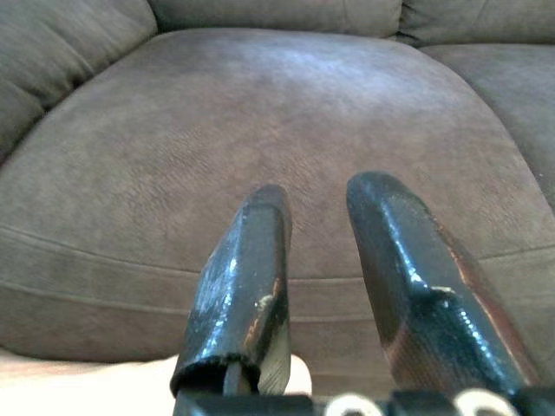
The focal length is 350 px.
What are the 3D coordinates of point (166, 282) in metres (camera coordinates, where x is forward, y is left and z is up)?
(0.266, 0.086, -0.064)

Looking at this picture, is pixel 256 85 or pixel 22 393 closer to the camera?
pixel 22 393

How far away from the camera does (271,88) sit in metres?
0.356

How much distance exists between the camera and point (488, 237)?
279 mm

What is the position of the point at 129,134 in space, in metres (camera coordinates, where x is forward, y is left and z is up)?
(0.299, 0.129, 0.057)

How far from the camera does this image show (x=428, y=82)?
0.413 metres

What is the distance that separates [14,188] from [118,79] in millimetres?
166

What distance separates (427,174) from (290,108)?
0.138 m

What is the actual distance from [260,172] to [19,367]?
0.280 meters

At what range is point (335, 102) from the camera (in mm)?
343

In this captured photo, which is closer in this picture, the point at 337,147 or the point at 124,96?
the point at 337,147

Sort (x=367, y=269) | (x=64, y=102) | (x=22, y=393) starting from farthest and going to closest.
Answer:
(x=64, y=102) > (x=22, y=393) > (x=367, y=269)

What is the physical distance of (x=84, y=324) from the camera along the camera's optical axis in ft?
0.932

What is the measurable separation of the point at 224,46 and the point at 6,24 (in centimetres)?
23.7

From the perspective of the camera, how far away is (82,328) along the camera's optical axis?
0.287 meters

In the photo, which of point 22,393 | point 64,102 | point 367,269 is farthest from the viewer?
point 64,102

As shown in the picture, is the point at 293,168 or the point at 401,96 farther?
the point at 401,96

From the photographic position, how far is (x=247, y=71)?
15.27 inches

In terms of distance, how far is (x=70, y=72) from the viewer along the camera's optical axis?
0.363 metres

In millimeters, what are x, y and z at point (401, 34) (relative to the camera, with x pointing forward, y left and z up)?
(661, -237, 317)

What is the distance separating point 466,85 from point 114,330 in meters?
0.485

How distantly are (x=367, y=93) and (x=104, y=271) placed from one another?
299mm

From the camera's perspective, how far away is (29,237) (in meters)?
0.255
